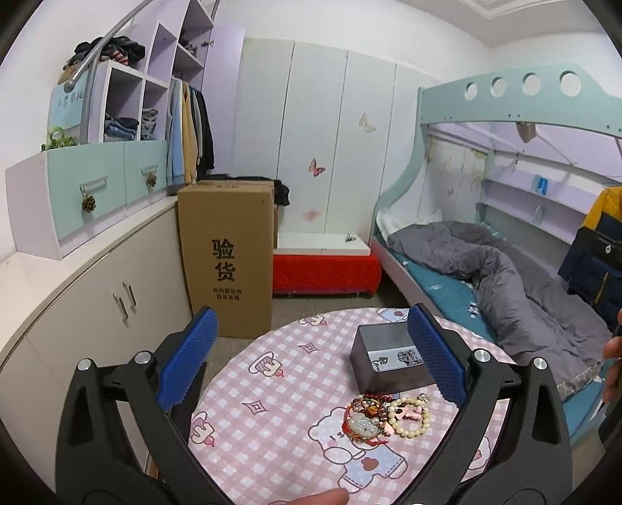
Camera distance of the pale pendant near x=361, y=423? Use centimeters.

The camera is 24.1 cm from the pale pendant near x=361, y=423.

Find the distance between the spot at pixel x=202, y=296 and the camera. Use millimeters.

Around 1140 mm.

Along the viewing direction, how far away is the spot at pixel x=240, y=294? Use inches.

Close to 46.0 in.

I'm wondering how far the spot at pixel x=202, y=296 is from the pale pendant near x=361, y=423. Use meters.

It comes to 1.105 m.

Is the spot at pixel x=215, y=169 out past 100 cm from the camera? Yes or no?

yes

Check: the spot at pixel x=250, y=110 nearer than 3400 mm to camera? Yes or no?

yes

